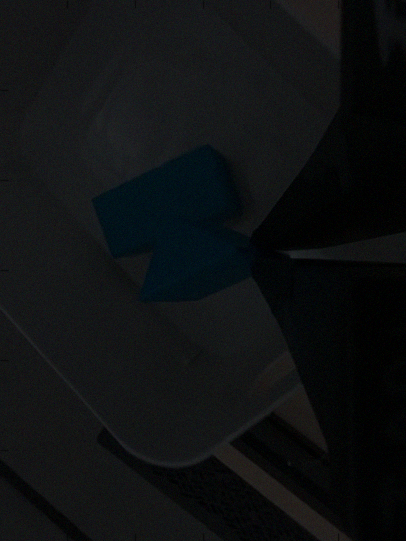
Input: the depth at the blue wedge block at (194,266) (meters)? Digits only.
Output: 0.102
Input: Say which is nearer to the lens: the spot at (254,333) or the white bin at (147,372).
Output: white bin at (147,372)
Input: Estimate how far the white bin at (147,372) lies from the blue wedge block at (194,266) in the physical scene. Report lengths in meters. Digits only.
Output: 0.068
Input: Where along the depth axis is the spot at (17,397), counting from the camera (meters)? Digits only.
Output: 1.355
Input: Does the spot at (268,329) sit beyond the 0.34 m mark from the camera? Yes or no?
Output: no
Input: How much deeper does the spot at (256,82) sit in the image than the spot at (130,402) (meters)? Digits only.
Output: 0.038
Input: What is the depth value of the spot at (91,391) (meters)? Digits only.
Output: 0.126
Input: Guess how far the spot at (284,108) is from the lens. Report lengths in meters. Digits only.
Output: 0.168
